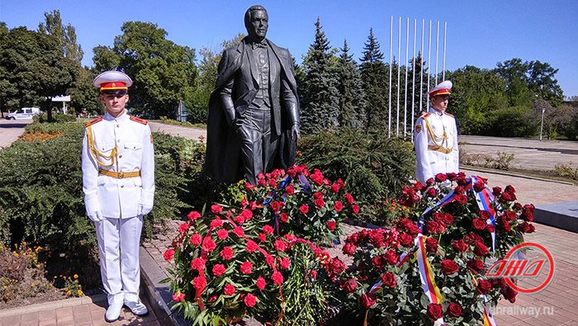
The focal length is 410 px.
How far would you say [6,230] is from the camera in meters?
4.92

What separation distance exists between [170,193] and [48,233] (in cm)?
154

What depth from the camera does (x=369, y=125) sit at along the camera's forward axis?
99.6 feet

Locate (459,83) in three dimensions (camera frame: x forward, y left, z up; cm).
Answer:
(5350, -2220, 1032)

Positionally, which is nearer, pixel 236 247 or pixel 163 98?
pixel 236 247

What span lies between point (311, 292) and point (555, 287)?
310 cm

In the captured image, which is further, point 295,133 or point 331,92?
point 331,92

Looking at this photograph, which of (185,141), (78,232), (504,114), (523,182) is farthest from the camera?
(504,114)

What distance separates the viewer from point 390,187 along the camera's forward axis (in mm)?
7199

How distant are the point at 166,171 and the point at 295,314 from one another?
4.17m

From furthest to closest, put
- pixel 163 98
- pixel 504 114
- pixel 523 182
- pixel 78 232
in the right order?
1. pixel 163 98
2. pixel 504 114
3. pixel 523 182
4. pixel 78 232

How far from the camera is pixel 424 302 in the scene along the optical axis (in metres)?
2.43

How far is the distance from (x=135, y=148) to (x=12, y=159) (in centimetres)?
323

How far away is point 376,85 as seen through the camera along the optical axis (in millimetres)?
31406

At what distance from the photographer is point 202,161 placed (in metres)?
8.92

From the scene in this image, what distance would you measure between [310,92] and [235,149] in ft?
58.7

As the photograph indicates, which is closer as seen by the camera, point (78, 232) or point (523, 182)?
point (78, 232)

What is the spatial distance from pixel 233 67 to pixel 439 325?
148 inches

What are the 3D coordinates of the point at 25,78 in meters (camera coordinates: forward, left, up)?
(32.59, 20.93, 6.68)

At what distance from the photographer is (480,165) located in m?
16.1

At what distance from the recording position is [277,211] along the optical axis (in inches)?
149

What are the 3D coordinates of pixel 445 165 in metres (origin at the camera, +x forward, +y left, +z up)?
(4.77, -1.82, -0.03)

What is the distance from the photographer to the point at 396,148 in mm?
7637
